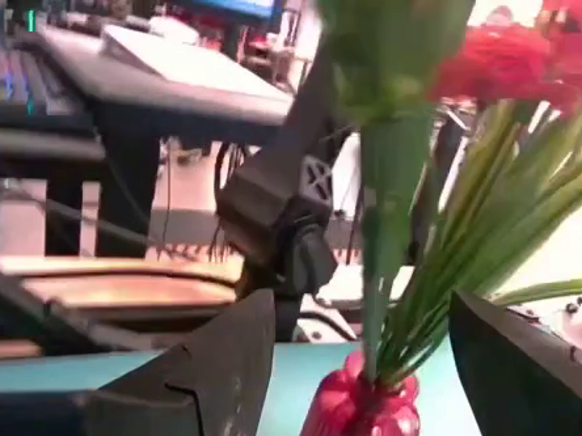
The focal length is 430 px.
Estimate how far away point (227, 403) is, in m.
0.070
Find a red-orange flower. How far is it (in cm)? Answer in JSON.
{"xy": [494, 71], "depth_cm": 11.1}
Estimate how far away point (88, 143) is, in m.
0.557
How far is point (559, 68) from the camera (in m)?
0.111
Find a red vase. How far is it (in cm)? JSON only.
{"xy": [361, 431], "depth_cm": 17.9}
